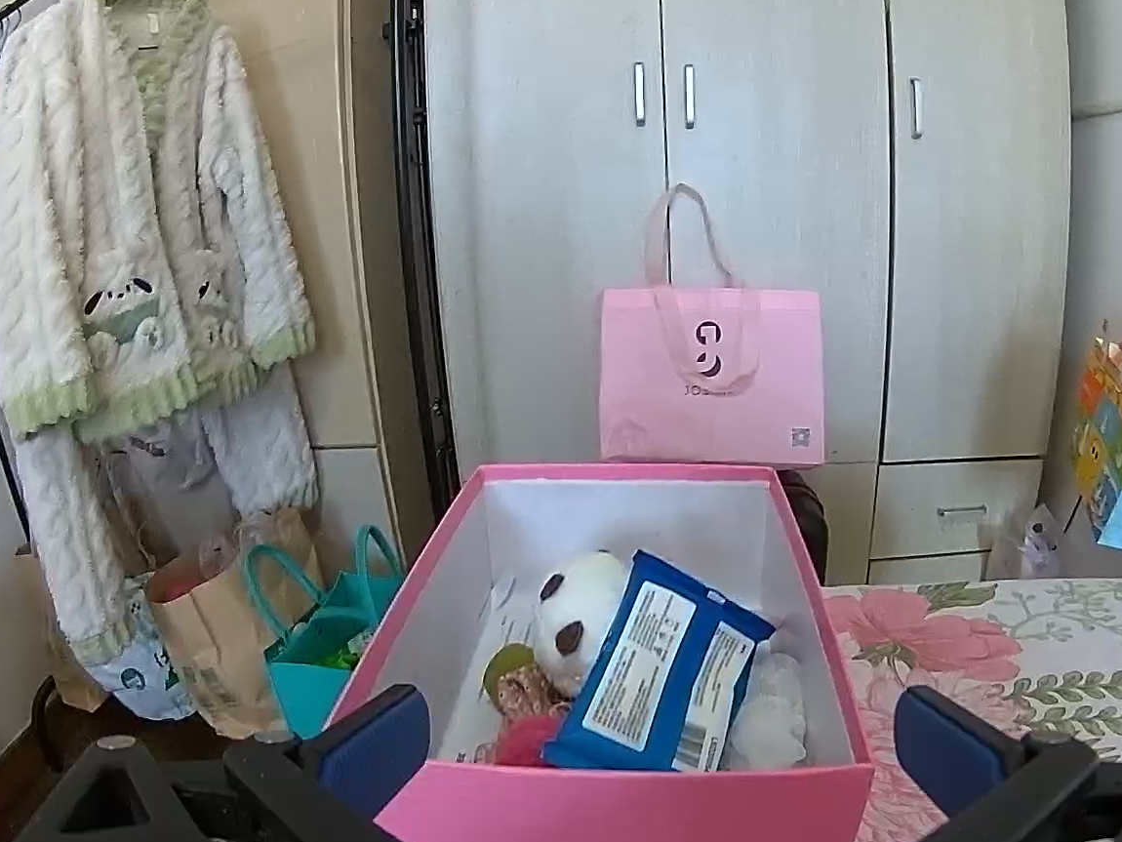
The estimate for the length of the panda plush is 7 centimeters.
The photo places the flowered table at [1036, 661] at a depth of 45 centimeters.
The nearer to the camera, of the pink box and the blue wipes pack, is the pink box.
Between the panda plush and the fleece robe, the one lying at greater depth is the fleece robe.
